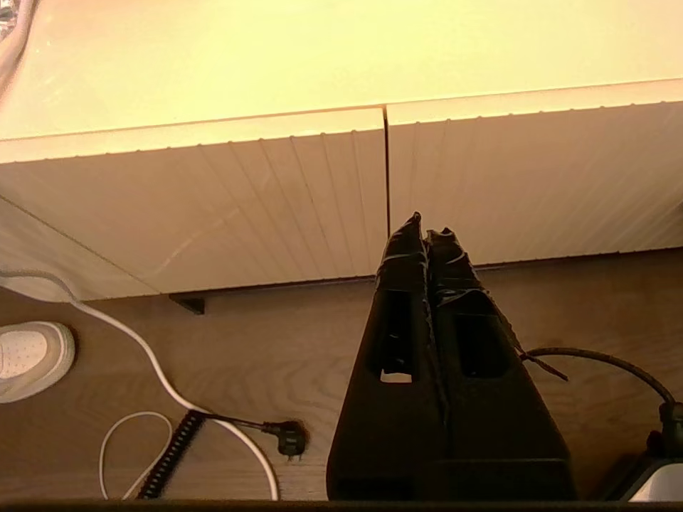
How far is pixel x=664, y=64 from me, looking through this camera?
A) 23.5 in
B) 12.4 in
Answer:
B
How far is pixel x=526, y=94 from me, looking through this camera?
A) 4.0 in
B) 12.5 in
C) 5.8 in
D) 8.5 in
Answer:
B
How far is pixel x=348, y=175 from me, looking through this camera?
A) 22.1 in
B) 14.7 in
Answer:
B
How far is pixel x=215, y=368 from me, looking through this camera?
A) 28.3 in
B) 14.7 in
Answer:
A
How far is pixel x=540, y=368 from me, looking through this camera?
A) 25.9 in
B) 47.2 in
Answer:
A
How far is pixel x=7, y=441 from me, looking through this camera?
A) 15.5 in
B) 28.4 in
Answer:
B
